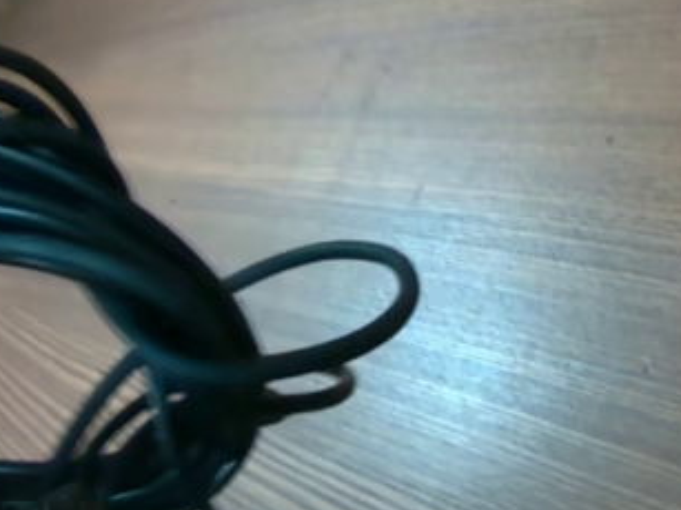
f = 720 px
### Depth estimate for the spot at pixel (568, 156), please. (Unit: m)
0.310 m.

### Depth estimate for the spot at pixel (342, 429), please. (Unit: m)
0.322 m.

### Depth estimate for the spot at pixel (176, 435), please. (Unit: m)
0.134 m.

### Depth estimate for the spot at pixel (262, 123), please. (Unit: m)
0.469 m.

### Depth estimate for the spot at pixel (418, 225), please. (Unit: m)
0.348 m.

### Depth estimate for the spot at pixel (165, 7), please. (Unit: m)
0.637 m.

